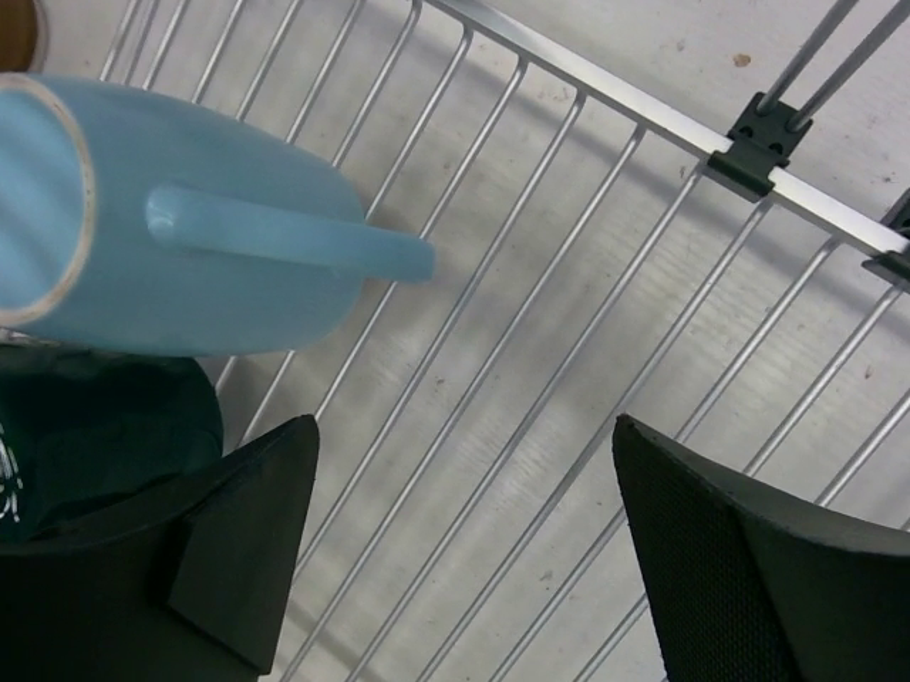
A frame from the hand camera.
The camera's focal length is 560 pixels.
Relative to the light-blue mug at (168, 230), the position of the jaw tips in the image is lower.
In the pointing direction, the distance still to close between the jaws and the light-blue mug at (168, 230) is 0.9 inches.
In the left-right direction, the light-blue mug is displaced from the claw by 2.7 inches left.
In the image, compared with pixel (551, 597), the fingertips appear higher.
